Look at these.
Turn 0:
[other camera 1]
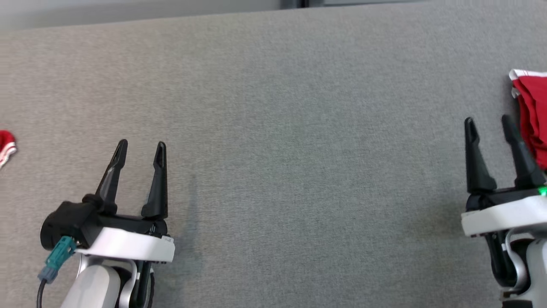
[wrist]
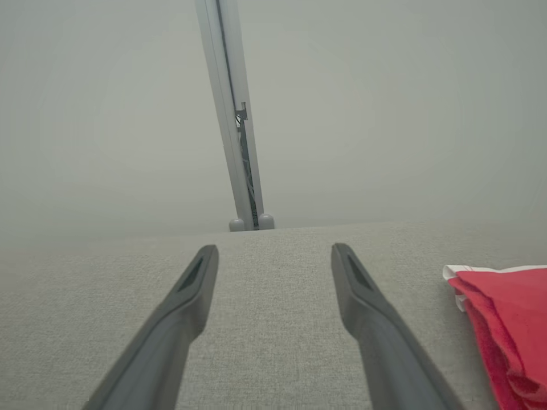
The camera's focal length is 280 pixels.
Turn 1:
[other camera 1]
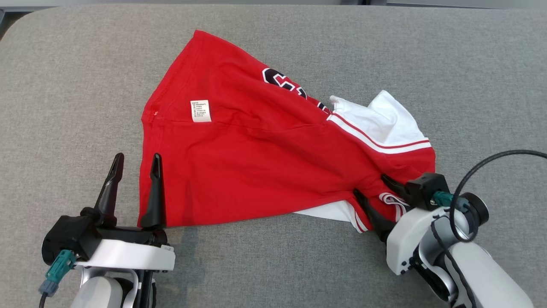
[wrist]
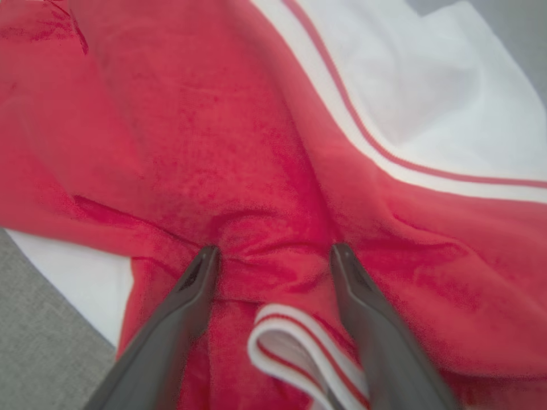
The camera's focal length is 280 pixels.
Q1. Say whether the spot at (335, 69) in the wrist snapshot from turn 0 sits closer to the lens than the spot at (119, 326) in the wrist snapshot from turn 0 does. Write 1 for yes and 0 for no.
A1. 0

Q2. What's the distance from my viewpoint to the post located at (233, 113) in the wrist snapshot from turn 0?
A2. 0.606 m

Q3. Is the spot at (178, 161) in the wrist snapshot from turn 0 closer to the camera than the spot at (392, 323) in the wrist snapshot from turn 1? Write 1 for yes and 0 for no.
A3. 0

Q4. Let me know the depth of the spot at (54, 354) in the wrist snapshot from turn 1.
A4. 0.086 m

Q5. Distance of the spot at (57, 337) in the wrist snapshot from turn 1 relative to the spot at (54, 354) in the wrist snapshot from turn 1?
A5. 0.005 m

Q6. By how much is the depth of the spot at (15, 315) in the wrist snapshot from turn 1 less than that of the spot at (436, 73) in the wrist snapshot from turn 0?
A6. 0.451 m

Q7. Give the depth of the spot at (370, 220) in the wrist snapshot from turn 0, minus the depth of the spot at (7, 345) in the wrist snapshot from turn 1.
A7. 0.597 m

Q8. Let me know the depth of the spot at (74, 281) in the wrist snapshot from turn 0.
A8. 0.312 m

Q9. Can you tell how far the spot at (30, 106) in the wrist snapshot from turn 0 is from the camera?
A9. 0.598 m

